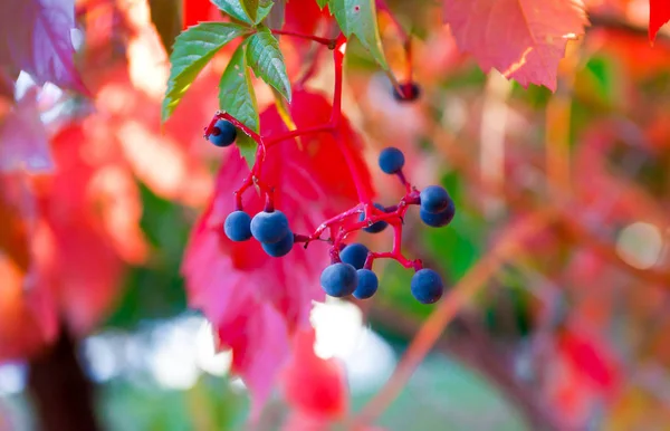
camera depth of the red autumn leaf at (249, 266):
250 mm.
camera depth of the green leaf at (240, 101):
204 mm.
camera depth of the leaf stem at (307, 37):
206 mm.
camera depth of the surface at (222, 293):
270 mm.
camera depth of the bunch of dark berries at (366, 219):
208 mm.
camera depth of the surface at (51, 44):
217 mm.
